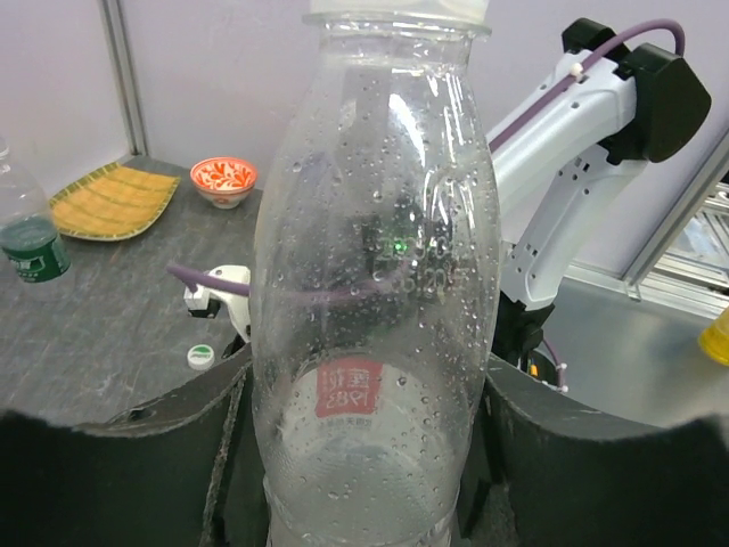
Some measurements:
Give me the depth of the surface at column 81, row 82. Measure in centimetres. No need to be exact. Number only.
77

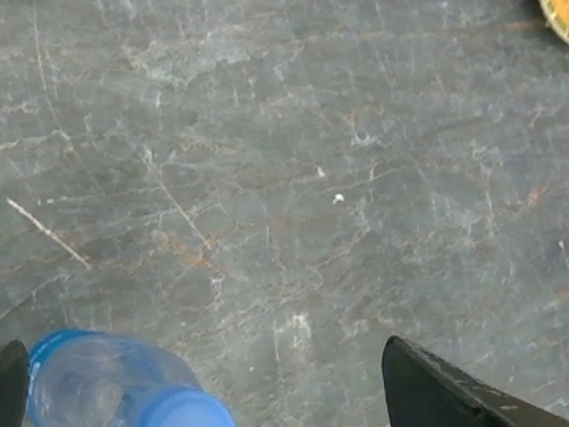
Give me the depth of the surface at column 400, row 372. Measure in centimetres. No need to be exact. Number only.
14

